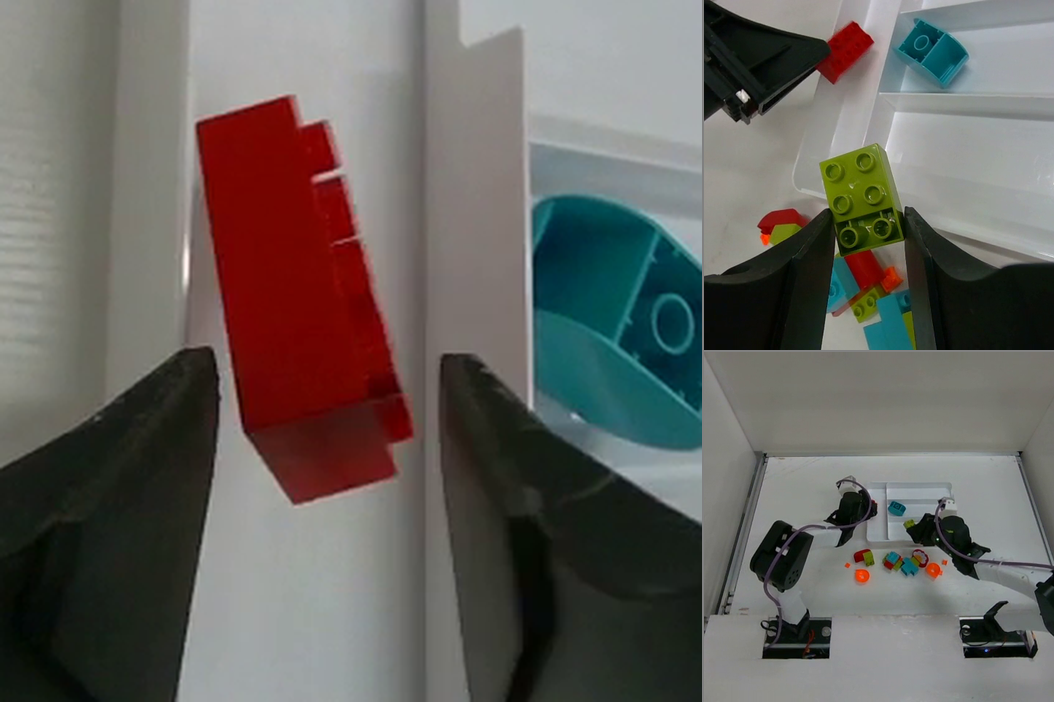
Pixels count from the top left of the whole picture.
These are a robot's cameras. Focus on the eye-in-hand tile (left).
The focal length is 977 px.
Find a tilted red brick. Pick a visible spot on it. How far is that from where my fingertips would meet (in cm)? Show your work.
Where the fingertips would meet: at (340, 374), depth ~ 14.9 cm
Tilted red brick: at (296, 307), depth ~ 15.6 cm
Forward = object depth - fingertip depth = 15.6 - 14.9 = 0.7 cm
Right of the fingertips ~ -0.7 cm
Down from the fingertips ~ -1.0 cm
Total distance = sqrt(forward**2 + right**2 + down**2) = sqrt(0.7**2 + (-0.7)**2 + (-1.0)**2) = 1.4 cm
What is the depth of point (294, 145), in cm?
17.1
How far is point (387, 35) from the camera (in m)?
0.235
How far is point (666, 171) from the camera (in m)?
0.253
